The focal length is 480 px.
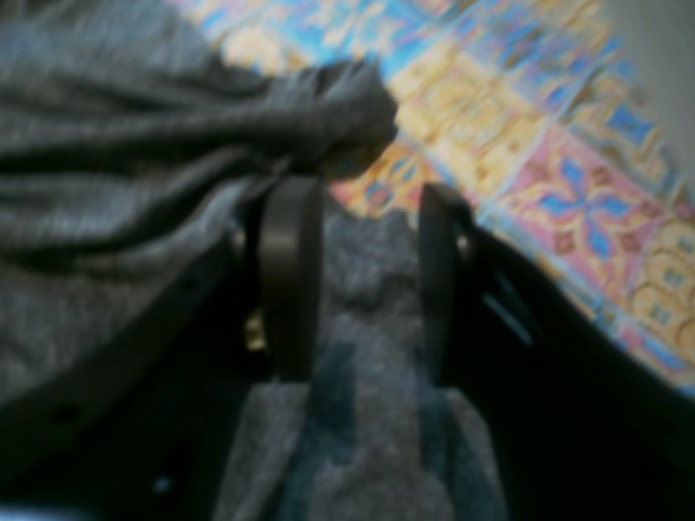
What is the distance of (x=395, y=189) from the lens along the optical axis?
0.796 feet

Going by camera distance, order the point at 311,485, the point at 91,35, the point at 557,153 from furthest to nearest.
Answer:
the point at 557,153 → the point at 91,35 → the point at 311,485

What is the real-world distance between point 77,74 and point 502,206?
0.21 m

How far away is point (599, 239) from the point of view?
25.9cm

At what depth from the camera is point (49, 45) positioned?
0.21 m

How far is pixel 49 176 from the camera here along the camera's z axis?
0.579 ft

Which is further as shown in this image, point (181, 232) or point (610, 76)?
point (610, 76)

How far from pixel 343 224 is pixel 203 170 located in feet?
0.20

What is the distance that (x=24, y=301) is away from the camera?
161 millimetres

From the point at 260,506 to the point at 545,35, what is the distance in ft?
1.15

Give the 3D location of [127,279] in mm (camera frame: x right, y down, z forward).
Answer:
(-79, 7, 173)

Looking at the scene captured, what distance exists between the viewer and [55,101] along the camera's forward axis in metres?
0.19

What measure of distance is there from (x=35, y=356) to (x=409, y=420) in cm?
13.1

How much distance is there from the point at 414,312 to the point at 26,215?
0.15 meters

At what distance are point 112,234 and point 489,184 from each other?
0.19 meters

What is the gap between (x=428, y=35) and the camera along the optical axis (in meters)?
0.31

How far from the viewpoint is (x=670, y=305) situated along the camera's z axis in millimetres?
248

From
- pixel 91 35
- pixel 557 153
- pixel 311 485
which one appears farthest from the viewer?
pixel 557 153

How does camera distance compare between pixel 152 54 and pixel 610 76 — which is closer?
pixel 152 54

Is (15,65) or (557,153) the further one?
(557,153)

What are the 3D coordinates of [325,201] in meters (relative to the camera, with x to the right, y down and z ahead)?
(-0.010, -0.028, 0.224)

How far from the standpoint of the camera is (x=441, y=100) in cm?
28.1

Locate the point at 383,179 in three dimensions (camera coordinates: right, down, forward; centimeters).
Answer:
(1.9, -4.2, 24.4)
